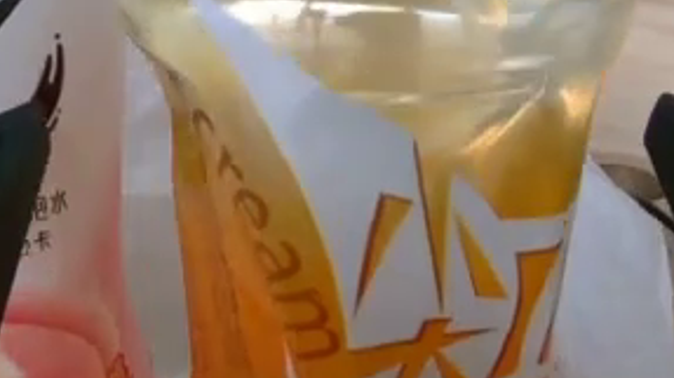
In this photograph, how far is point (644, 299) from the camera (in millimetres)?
206

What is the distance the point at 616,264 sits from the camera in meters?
0.212

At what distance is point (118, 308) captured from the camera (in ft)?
0.567

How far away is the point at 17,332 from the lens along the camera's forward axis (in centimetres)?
15.1

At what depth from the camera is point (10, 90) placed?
130mm

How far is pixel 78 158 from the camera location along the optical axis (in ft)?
0.479
